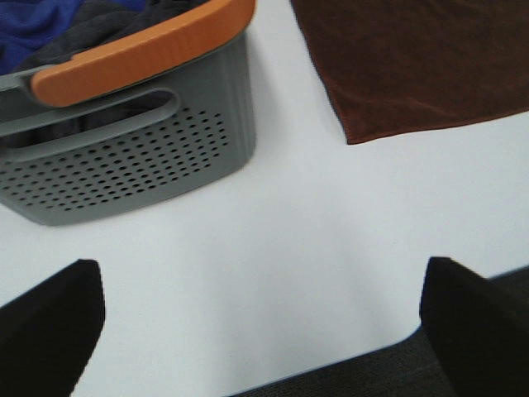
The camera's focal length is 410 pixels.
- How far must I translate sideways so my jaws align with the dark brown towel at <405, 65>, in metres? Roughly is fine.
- 0.16 m to the right
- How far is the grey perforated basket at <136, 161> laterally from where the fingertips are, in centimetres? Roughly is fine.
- 9 cm to the left
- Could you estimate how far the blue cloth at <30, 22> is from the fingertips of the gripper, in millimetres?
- 389 mm
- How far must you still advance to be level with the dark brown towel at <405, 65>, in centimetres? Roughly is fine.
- 37 cm
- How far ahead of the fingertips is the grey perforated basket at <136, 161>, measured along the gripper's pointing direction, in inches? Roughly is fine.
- 8 in
